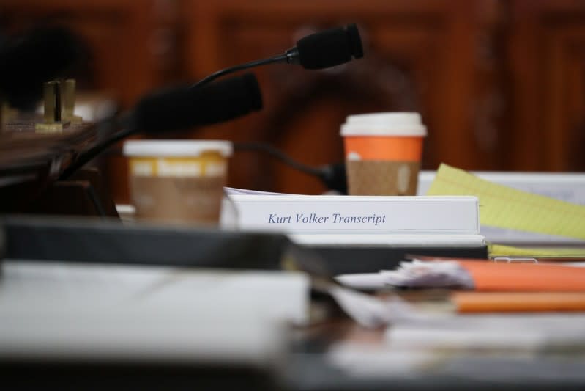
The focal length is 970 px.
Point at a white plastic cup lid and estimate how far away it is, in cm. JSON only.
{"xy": [176, 147], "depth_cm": 86.1}
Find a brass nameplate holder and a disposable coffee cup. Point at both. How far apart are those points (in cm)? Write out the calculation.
Brass nameplate holder: at (56, 107), depth: about 91.2 cm
Disposable coffee cup: at (178, 179), depth: about 85.3 cm
Difference across the image: about 14.0 cm
Depth difference = 91.2 - 85.3 = 5.9 cm
Straight-line distance = sqrt(difference across the image^2 + depth difference^2) = sqrt(14.0^2 + 5.9^2) = 15.2 cm
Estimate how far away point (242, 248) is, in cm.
70.2
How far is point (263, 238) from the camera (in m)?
0.704
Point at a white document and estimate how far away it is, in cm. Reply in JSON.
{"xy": [354, 213], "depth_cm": 93.3}
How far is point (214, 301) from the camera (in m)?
0.668
